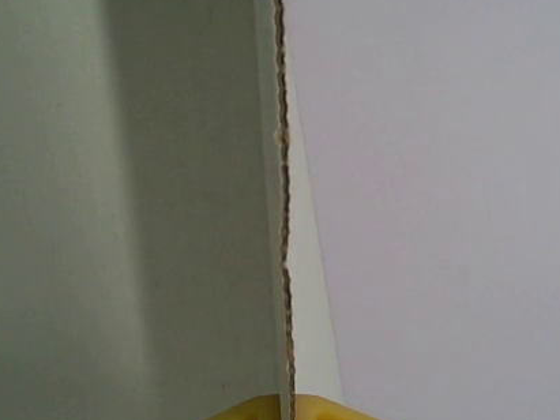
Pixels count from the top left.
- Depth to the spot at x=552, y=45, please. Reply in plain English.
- 404 mm.
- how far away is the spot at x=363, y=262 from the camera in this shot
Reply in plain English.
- Roughly 497 mm.
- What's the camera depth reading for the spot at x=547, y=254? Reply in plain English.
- The depth is 443 mm.
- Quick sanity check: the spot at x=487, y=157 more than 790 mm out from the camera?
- No.
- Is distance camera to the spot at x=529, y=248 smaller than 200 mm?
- No.
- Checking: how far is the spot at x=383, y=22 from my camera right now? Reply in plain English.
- 437 mm or so.
